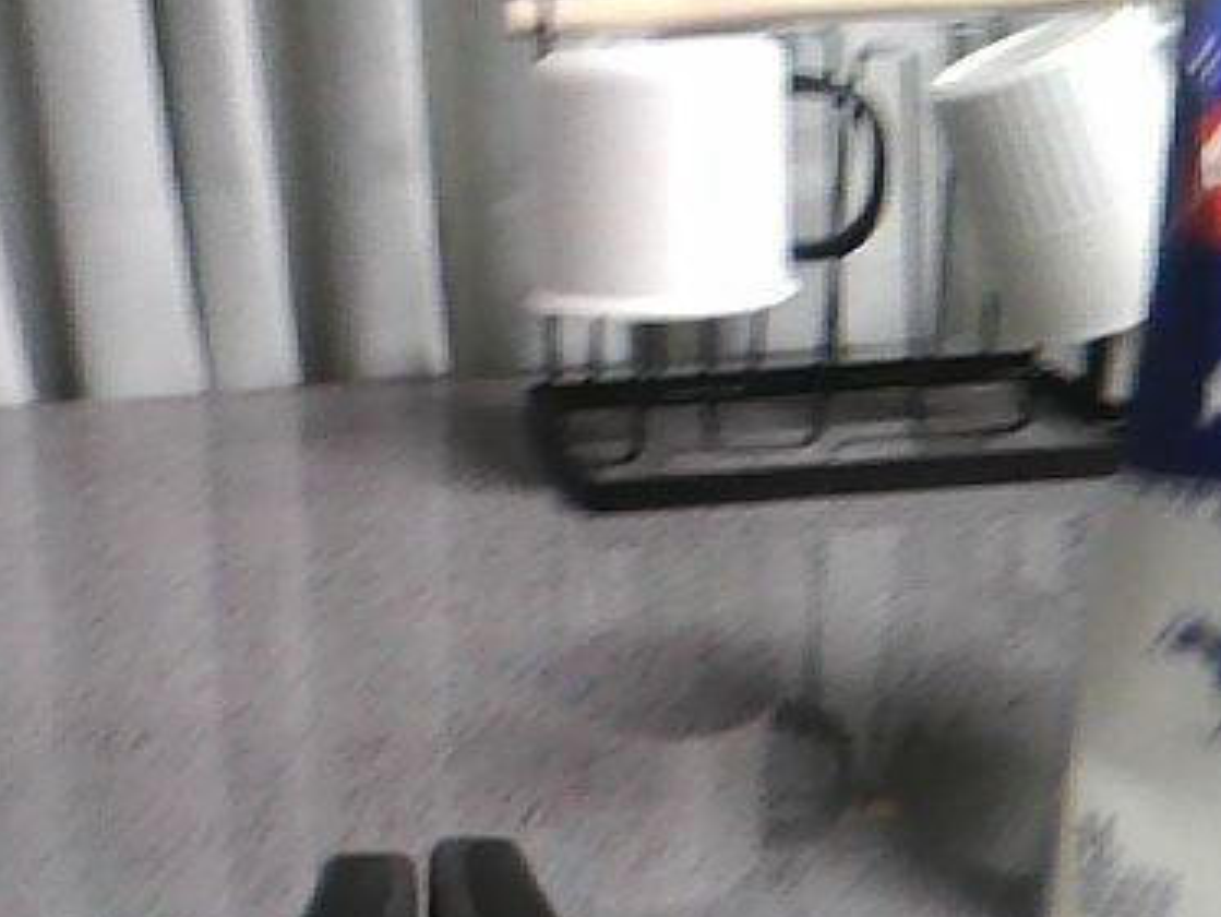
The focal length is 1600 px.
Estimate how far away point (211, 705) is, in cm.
44.7
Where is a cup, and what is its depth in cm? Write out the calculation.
Position in the image: (666, 132)
Opposite edges: (707, 37), (707, 316)
Size in pixels = 316 - 37 = 279 px
True size ≈ 8.9 cm
Depth = focal length × true size / size in pixels = 1600 × 8.9 / 279 = 51.0 cm
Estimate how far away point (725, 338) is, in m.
0.711
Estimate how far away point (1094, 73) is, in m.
0.532
